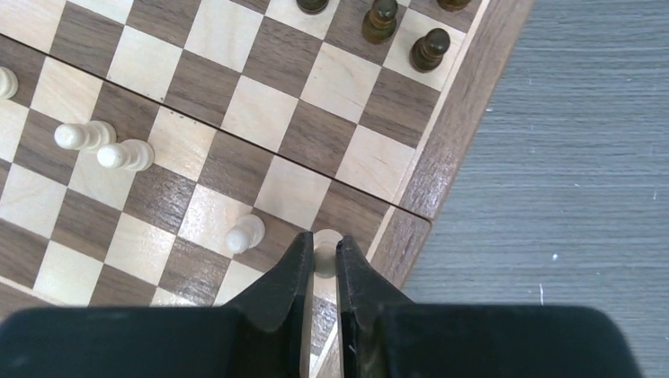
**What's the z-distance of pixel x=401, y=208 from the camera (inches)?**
7.6 inches

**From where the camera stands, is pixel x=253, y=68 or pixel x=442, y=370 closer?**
pixel x=442, y=370

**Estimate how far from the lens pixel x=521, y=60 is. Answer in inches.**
8.2 inches

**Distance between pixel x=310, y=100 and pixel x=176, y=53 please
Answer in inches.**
2.7 inches

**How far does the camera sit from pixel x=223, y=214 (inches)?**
7.7 inches

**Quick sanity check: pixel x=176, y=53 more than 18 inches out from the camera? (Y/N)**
N

